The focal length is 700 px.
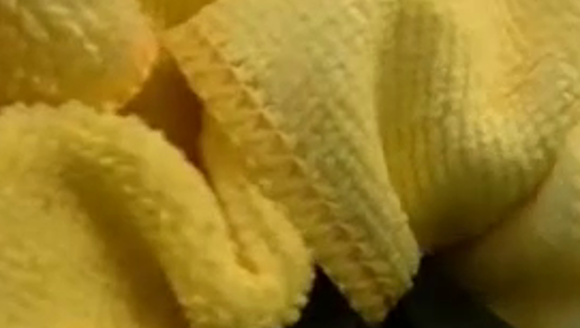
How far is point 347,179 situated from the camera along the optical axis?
3.24 inches

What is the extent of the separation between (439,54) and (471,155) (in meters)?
0.01

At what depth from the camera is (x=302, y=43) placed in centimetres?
8.6

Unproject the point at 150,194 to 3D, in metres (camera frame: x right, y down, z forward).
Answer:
(-0.016, 0.003, 0.079)

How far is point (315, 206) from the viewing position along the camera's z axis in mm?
82

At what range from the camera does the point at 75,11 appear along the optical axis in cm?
8.4

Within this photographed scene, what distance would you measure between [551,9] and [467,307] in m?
0.04

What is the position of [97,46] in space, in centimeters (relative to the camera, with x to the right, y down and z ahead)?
(-2.3, -1.4, 8.5)

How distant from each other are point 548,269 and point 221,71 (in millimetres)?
48

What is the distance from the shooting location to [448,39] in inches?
3.54

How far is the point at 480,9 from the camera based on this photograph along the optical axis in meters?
0.10

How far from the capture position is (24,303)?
7.5cm

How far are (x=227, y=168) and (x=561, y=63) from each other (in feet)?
0.15

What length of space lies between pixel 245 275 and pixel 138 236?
0.01 meters

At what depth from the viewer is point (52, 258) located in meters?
0.08

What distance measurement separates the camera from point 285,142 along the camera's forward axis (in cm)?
8.2

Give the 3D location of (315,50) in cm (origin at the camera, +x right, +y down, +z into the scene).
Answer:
(0.3, -1.4, 8.5)
